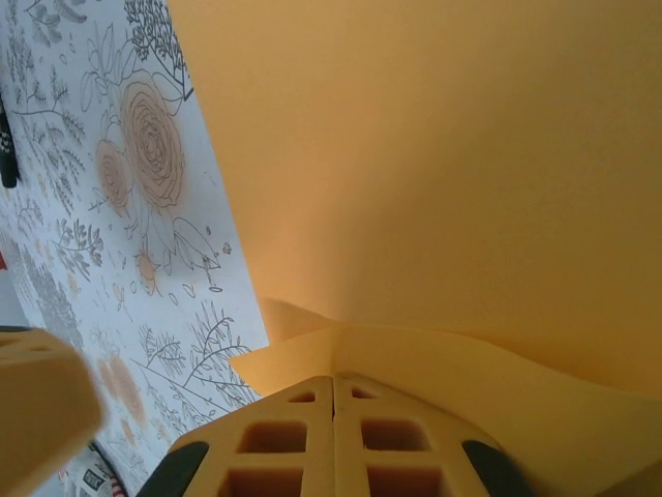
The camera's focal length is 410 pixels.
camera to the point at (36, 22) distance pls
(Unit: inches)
The depth is 6.5 inches.
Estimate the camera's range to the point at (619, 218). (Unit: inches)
1.8 inches, roughly.
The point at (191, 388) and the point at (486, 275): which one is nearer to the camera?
The point at (486, 275), by the look of it.
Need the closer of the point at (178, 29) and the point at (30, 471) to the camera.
The point at (30, 471) is nearer the lens.
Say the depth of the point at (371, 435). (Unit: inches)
2.9 inches or so.
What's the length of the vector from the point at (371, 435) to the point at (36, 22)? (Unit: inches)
Looks like 7.9 inches.
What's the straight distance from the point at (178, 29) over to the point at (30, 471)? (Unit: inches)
3.8 inches or so.
